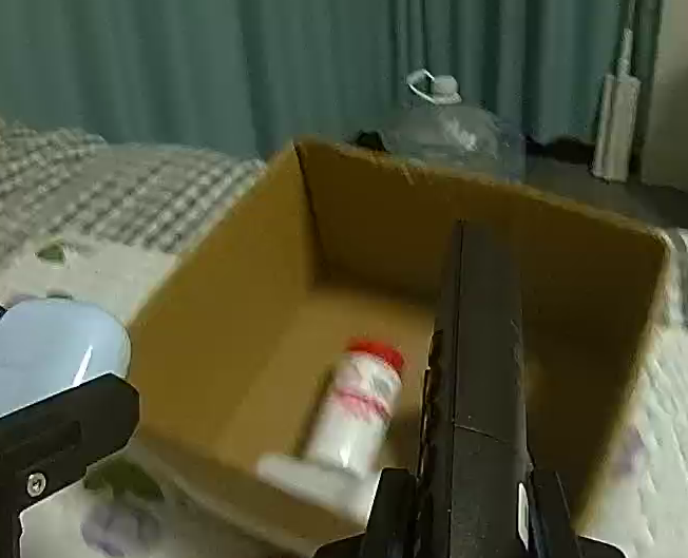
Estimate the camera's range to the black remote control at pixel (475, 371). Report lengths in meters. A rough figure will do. About 0.11 m
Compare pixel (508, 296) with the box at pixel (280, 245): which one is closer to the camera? Pixel (508, 296)
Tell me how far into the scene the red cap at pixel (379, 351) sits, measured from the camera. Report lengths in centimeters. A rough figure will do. About 36 cm
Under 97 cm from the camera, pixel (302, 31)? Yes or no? No
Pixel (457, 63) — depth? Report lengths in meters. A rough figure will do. About 2.20 m
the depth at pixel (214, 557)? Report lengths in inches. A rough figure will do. About 13 in
